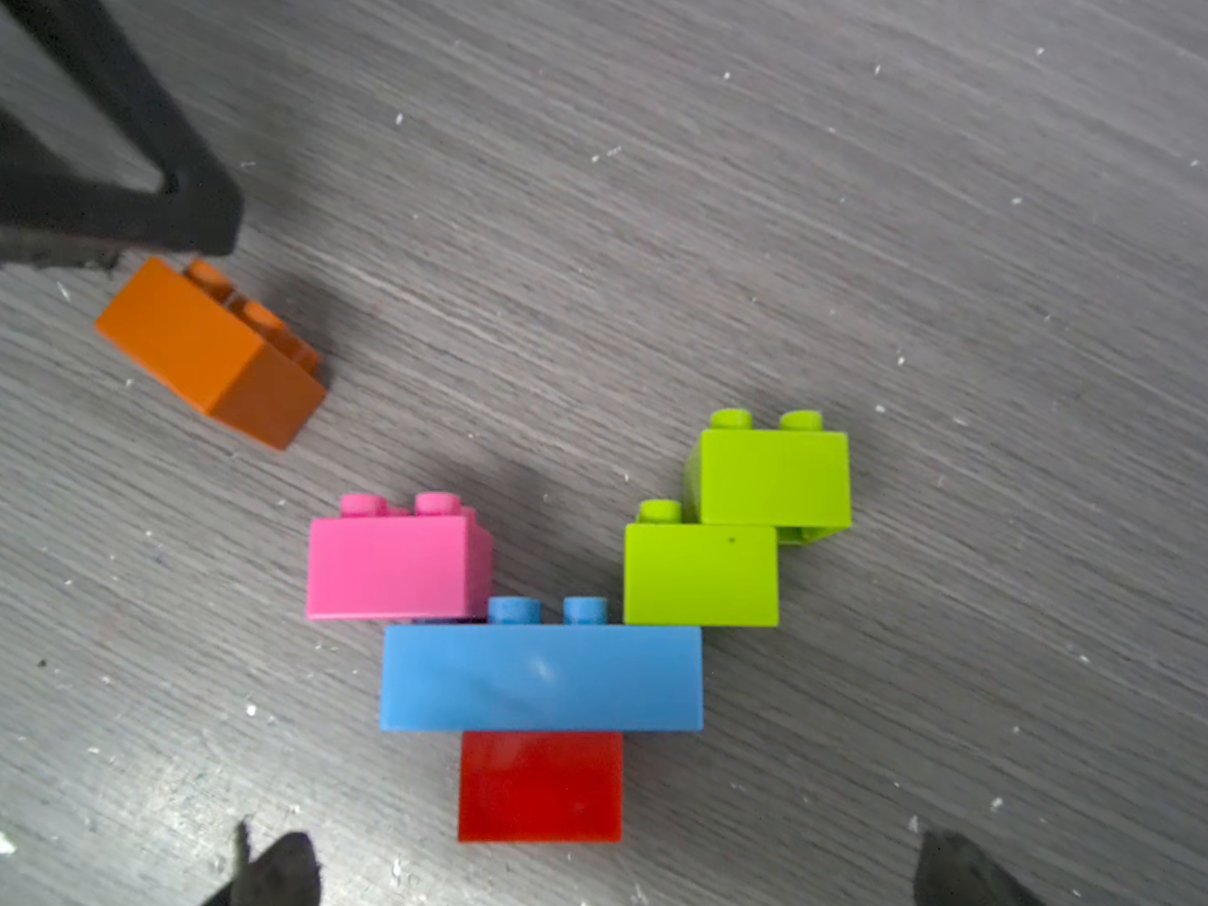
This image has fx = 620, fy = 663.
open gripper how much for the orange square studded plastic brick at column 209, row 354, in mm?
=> around 26 mm
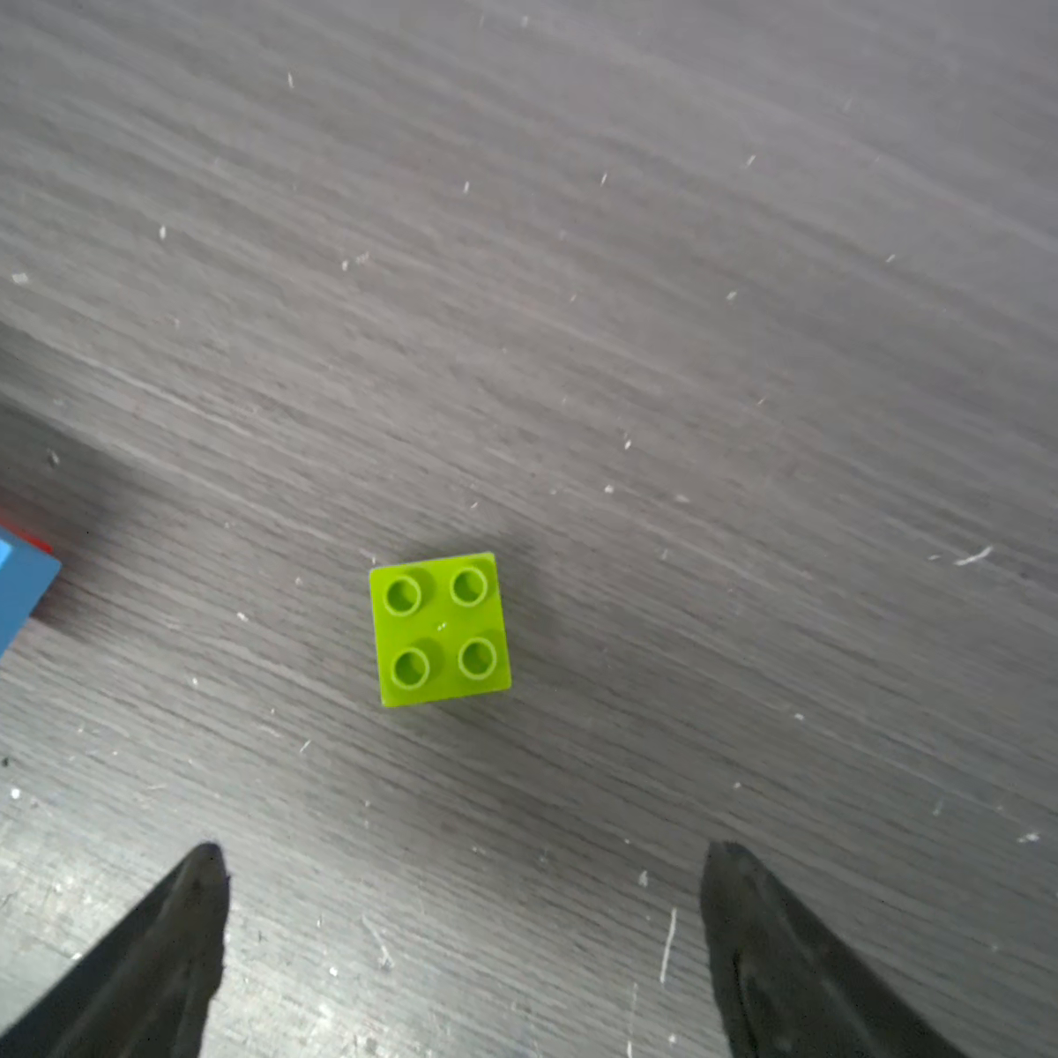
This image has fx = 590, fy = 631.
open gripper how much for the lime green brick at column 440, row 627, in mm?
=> around 30 mm
